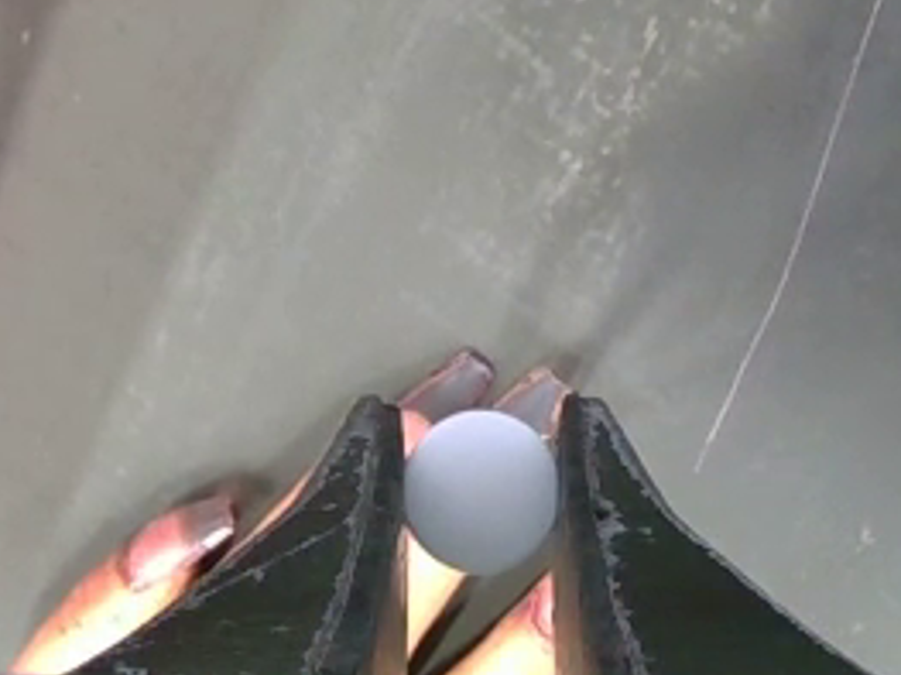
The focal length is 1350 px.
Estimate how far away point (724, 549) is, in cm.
19.8
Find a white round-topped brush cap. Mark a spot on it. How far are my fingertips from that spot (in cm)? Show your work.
Where the fingertips would meet: pixel (493, 426), depth ≈ 14.9 cm
White round-topped brush cap: pixel (481, 488), depth ≈ 13.1 cm
Forward = object depth - fingertip depth = 13.1 - 14.9 = -1.8 cm
Right of the fingertips ≈ -0.1 cm
Down from the fingertips ≈ 0.4 cm
Total distance = √(forward² + right² + down²) = √((-1.8)² + (-0.1)² + 0.4²) = 1.8 cm
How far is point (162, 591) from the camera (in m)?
0.227
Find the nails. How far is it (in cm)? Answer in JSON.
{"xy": [179, 529], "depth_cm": 22.6}
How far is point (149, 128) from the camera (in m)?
0.207
